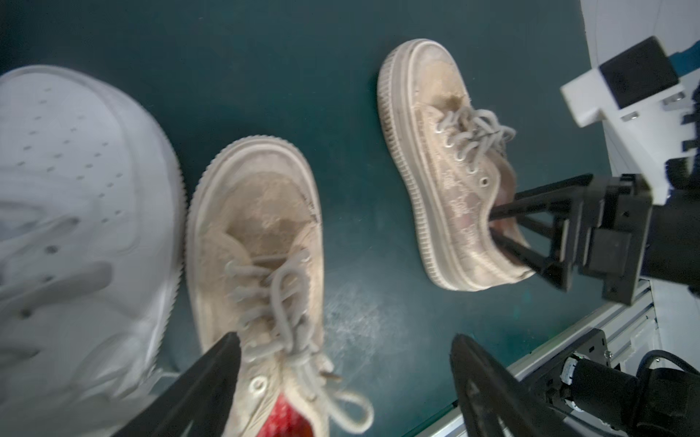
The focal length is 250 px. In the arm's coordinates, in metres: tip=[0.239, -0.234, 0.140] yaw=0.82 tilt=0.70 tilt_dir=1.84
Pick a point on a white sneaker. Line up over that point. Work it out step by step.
White sneaker: pixel (93, 195)
Spot straight below the gripper: (315, 318)
Error right in the image ≈ -0.110 m
Error up in the image ≈ 0.063 m
Image right, in the arm's axes = (cos(yaw), sin(yaw)) = (cos(0.82), sin(0.82)) = (0.682, 0.731)
Image up, in the arm's axes = (-sin(yaw), cos(yaw)) = (-0.731, 0.682)
Move = error right × image right + error up × image up = -0.110 × (0.682, 0.731) + 0.063 × (-0.731, 0.682) = (-0.121, -0.037) m
Goal = tip + move = (0.239, -0.234) + (-0.121, -0.037) = (0.118, -0.271) m
Distance to move = √((-0.121)² + (-0.037)²) = 0.127 m
Lined up before the move (within 0.02 m)? 0.127 ≥ 0.02, so no
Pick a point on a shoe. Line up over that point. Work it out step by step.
Shoe: pixel (446, 138)
Spot straight below the gripper: (315, 318)
Error right in the image ≈ 0.130 m
Error up in the image ≈ 0.128 m
Image right, in the arm's axes = (cos(yaw), sin(yaw)) = (cos(0.82), sin(0.82)) = (0.682, 0.731)
Image up, in the arm's axes = (-sin(yaw), cos(yaw)) = (-0.731, 0.682)
Move = error right × image right + error up × image up = 0.130 × (0.682, 0.731) + 0.128 × (-0.731, 0.682) = (-0.005, 0.182) m
Goal = tip + move = (0.239, -0.234) + (-0.005, 0.182) = (0.234, -0.052) m
Distance to move = √((-0.005)² + 0.182²) = 0.182 m
Lined up before the move (within 0.02 m)? 0.182 ≥ 0.02, so no
